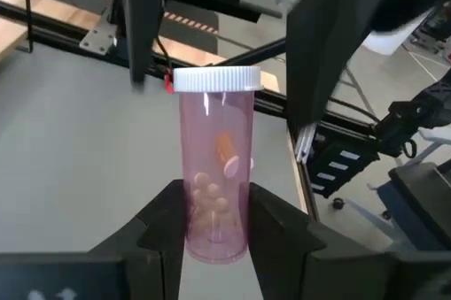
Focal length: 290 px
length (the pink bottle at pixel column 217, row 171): 2.5 in
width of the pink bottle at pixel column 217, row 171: 0.9 in
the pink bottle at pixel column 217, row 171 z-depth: 3.5 in
